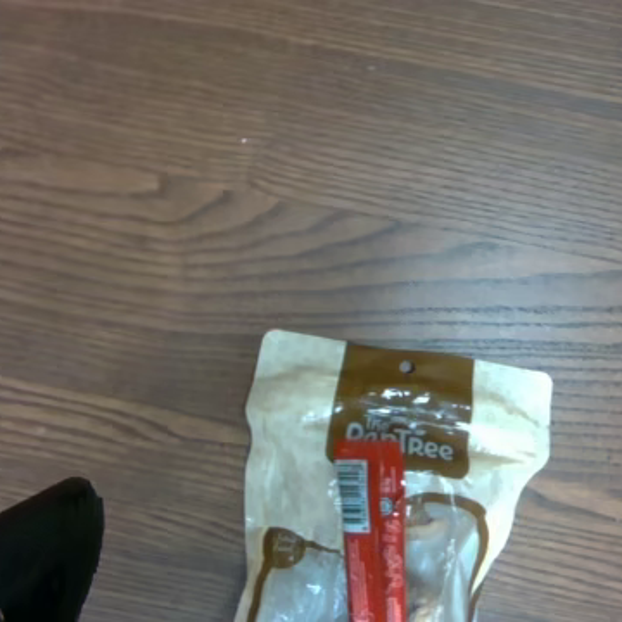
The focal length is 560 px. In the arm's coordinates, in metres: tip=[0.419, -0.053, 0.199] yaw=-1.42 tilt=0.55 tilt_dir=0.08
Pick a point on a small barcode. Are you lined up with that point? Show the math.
Small barcode: pixel (351, 469)
Going straight down, the gripper lands at: (371, 413)
Offset right in the image ≈ -0.009 m
Offset up in the image ≈ -0.025 m
Image right, in the arm's axes = (cos(yaw), sin(yaw)) = (cos(-1.42), sin(-1.42)) = (0.150, -0.989)
Image up, in the arm's axes = (-sin(yaw), cos(yaw)) = (0.989, 0.150)
Move = offset right × image right + offset up × image up = -0.009 × (0.150, -0.989) + (-0.025) × (0.989, 0.150) = (-0.026, 0.005) m
Goal = tip + move = (0.419, -0.053) + (-0.026, 0.005) = (0.393, -0.048) m
Length of the move = √((-0.026)² + 0.005²) = 0.026 m
Lined up (within 0.02 m)? 0.026 ≥ 0.02, so no
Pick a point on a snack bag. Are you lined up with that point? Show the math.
Snack bag: pixel (460, 406)
Going straight down, the gripper lands at: (371, 413)
Offset right in the image ≈ 0.046 m
Offset up in the image ≈ 0.003 m
Image right, in the arm's axes = (cos(yaw), sin(yaw)) = (cos(-1.42), sin(-1.42)) = (0.150, -0.989)
Image up, in the arm's axes = (-sin(yaw), cos(yaw)) = (0.989, 0.150)
Move = offset right × image right + offset up × image up = 0.046 × (0.150, -0.989) + 0.003 × (0.989, 0.150) = (0.010, -0.045) m
Goal = tip + move = (0.419, -0.053) + (0.010, -0.045) = (0.429, -0.098) m
Length of the move = √(0.010² + (-0.045)²) = 0.046 m
Lined up (within 0.02 m)? 0.046 ≥ 0.02, so no
